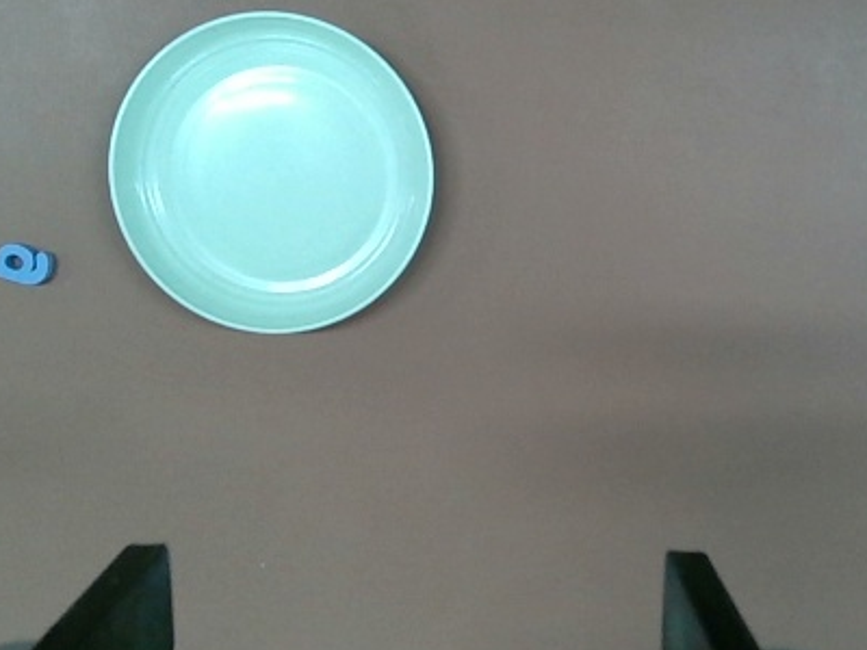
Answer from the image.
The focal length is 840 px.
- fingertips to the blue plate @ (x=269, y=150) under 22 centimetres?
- No.
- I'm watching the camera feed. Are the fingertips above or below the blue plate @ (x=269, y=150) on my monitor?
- Below.
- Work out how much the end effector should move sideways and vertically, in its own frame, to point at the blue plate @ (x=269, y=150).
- 12.0 centimetres to the left / 8.8 centimetres up.
